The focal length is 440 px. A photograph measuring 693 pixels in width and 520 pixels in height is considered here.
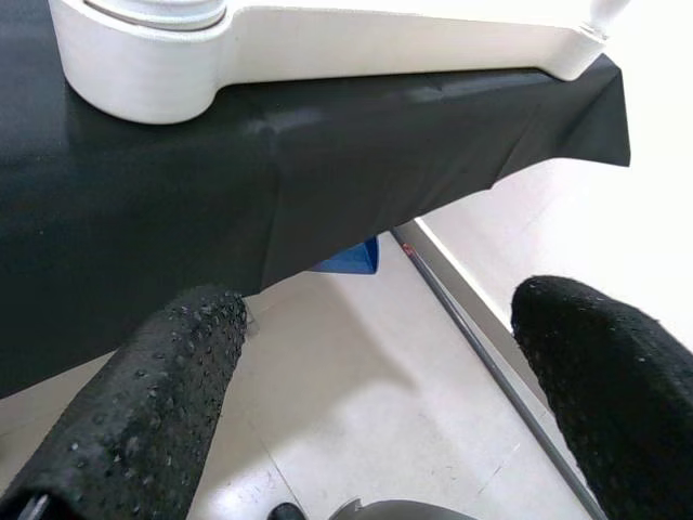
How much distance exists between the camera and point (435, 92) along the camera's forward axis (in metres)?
0.288

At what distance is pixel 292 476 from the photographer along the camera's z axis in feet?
2.407

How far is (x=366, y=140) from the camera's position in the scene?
9.82 inches

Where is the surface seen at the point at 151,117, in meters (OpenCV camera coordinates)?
(-0.076, -0.054, 0.167)

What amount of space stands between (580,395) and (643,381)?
0.045 feet

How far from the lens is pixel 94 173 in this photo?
0.159 m

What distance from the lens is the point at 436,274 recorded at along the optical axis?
3.836 feet

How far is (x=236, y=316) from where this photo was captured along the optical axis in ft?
0.306

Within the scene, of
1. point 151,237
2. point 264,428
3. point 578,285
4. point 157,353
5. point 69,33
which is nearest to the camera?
point 157,353

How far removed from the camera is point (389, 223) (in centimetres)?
33.3

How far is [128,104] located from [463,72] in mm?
246

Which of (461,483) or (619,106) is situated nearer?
(619,106)

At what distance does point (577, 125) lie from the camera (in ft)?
1.639

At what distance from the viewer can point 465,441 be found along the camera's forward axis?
0.877 metres

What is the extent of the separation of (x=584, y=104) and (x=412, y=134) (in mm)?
304

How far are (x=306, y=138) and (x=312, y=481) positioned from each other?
2.241ft

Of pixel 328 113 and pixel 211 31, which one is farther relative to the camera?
pixel 328 113

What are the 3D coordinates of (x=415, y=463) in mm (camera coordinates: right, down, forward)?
(124, 388, 821)

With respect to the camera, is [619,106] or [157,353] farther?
[619,106]

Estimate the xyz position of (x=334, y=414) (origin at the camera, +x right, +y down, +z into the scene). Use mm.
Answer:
(-30, 293, 816)

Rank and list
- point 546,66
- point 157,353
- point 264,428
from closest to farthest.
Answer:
point 157,353
point 546,66
point 264,428

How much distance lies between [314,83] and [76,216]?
0.136 metres

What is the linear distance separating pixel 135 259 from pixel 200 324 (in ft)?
0.436
